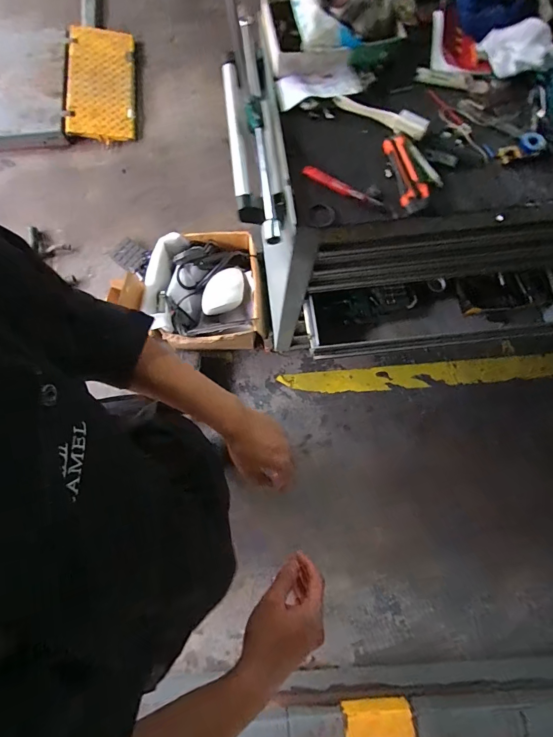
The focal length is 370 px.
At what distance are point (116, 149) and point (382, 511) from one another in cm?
221.4

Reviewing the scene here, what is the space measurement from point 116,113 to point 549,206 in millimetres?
2194

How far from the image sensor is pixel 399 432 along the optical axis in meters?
1.597

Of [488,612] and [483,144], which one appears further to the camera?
[488,612]

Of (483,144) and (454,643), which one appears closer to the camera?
(483,144)

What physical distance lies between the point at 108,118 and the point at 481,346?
85.98 inches

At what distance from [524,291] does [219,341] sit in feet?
3.070

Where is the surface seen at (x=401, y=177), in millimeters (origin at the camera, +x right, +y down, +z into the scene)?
(202, -313, 605)

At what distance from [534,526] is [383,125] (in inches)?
65.29

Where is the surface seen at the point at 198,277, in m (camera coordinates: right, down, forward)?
(-0.314, -0.365, 1.442)

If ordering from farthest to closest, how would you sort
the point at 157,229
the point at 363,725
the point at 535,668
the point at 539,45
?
the point at 157,229, the point at 535,668, the point at 363,725, the point at 539,45

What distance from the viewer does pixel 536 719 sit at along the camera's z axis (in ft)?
3.992

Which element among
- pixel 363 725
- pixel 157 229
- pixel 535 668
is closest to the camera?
pixel 363 725

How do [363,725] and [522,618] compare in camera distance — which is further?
[522,618]

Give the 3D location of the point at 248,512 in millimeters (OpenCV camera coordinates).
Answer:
(-118, 565, 1533)

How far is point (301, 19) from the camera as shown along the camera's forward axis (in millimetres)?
615

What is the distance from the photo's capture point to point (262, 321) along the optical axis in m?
1.379

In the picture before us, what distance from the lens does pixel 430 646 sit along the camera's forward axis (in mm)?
1465

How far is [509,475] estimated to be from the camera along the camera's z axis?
1.635 metres

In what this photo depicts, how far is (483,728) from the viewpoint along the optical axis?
1215 mm

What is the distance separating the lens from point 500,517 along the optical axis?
1.612 meters

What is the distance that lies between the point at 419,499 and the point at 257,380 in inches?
31.73

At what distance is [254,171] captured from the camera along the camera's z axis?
2.344 feet
